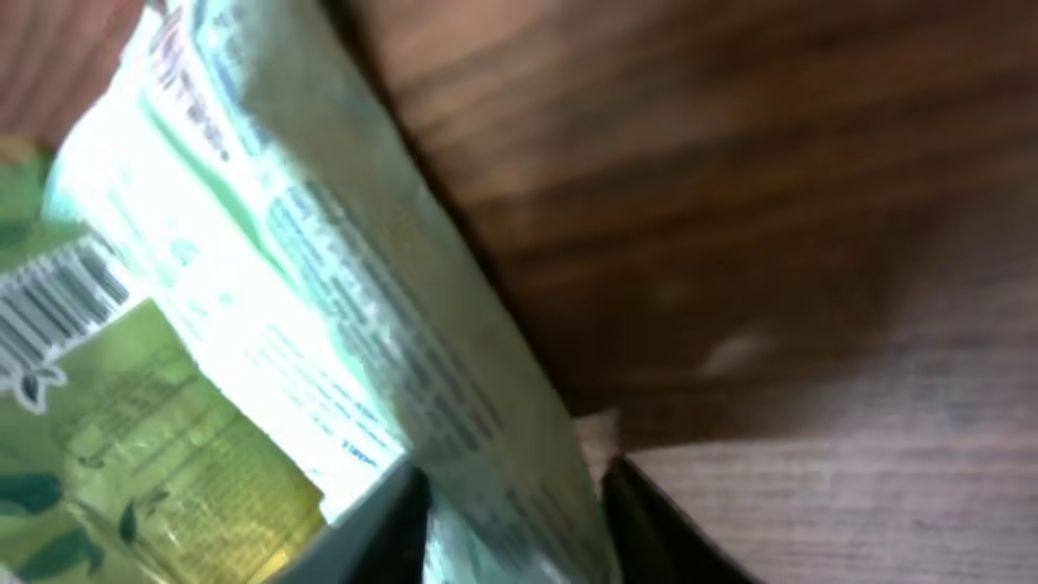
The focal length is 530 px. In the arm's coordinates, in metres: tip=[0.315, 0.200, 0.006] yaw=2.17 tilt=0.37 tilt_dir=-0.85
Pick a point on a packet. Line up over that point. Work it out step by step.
Packet: pixel (308, 278)
Spot straight below the gripper: (513, 482)
Offset right in the image ≈ -0.028 m
Offset up in the image ≈ 0.041 m
Image right, in the arm's axes = (cos(yaw), sin(yaw)) = (cos(2.17), sin(2.17)) = (-0.564, 0.826)
Image up, in the arm's axes = (-sin(yaw), cos(yaw)) = (-0.826, -0.564)
Move = offset right × image right + offset up × image up = -0.028 × (-0.564, 0.826) + 0.041 × (-0.826, -0.564) = (-0.018, -0.046) m
New position = tip + move = (0.315, 0.200) + (-0.018, -0.046) = (0.297, 0.154) m
Length of the move = √((-0.018)² + (-0.046)²) = 0.049 m
Lined up before moving (within 0.02 m)? 0.049 ≥ 0.02, so no
